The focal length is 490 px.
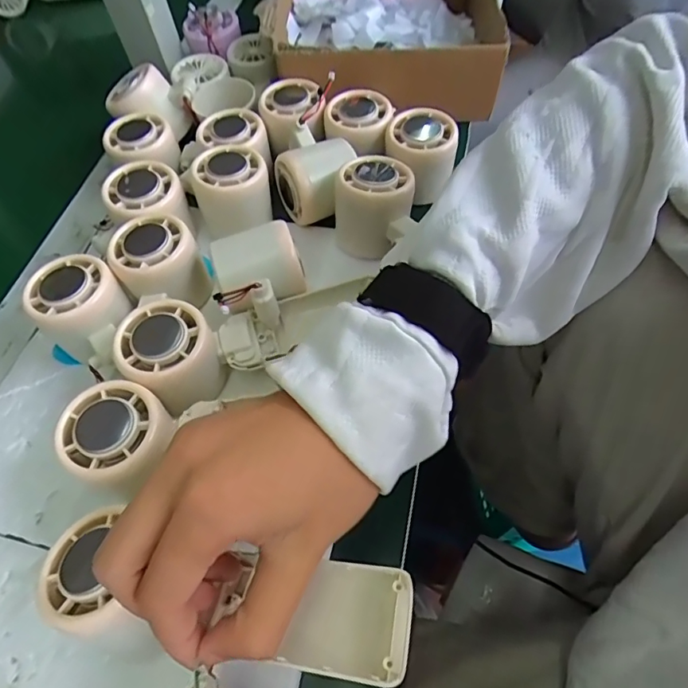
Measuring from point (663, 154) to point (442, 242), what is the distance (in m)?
0.092

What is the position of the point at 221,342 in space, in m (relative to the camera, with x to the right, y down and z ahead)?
(-0.076, -0.001, 0.309)

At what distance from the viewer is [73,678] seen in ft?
0.823

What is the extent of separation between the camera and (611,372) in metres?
0.255

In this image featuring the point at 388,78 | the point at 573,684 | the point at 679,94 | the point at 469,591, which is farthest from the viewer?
the point at 469,591

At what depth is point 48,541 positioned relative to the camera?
11.36 inches

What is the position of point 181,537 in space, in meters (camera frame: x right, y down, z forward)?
(-0.056, 0.066, 0.170)

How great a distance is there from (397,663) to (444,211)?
0.618ft

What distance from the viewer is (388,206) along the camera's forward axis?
1.112 feet

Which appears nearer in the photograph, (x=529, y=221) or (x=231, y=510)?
(x=231, y=510)

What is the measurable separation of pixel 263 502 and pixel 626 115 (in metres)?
0.213

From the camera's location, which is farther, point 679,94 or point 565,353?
point 565,353

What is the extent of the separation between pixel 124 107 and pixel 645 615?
52.3 cm

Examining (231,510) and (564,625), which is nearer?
(231,510)

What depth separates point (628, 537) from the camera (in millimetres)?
313

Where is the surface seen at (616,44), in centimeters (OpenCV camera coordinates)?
(12.6, -13.8, 22.8)

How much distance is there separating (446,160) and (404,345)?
9.33 inches

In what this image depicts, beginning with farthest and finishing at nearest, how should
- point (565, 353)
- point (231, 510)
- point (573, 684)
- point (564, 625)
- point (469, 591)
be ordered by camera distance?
point (469, 591), point (564, 625), point (573, 684), point (565, 353), point (231, 510)

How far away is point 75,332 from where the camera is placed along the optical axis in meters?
0.310

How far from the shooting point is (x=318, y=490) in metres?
0.190

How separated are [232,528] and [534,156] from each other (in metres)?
0.196

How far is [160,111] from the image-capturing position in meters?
0.429

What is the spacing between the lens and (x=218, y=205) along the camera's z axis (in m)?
0.360
